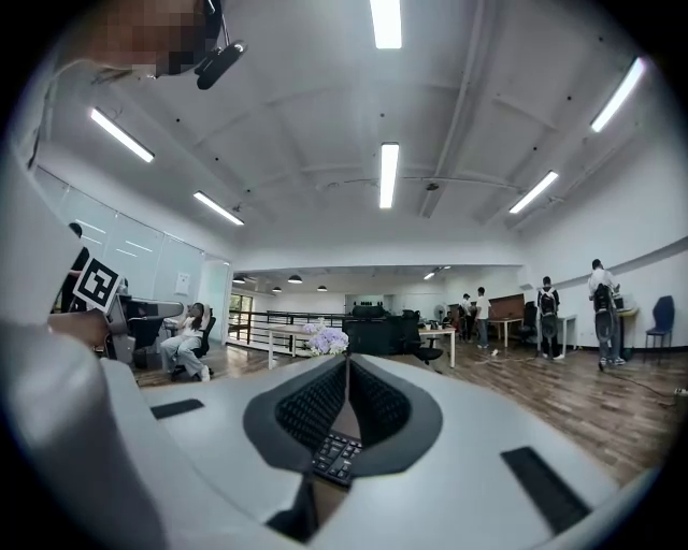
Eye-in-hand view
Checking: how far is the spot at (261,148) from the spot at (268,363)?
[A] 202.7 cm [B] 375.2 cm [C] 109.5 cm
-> B
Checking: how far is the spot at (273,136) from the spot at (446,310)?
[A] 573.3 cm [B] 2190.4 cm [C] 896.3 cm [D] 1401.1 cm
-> A
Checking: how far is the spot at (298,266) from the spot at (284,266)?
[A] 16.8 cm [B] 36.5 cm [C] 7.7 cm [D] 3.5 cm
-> B
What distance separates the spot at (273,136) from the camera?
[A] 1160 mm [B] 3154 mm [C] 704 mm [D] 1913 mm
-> D
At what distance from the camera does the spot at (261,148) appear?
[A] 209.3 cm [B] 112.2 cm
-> A
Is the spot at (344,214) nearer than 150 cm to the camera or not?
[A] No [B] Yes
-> A
